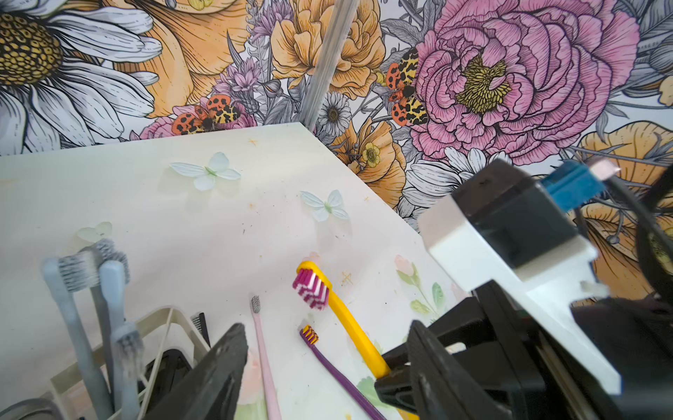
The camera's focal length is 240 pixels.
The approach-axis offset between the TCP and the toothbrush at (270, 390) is 0.09 m.
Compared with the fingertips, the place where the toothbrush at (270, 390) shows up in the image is lower.
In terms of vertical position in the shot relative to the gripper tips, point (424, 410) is further down.
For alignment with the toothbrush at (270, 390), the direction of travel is left.
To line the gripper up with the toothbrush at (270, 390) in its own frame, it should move 0.07 m left and 0.21 m down.
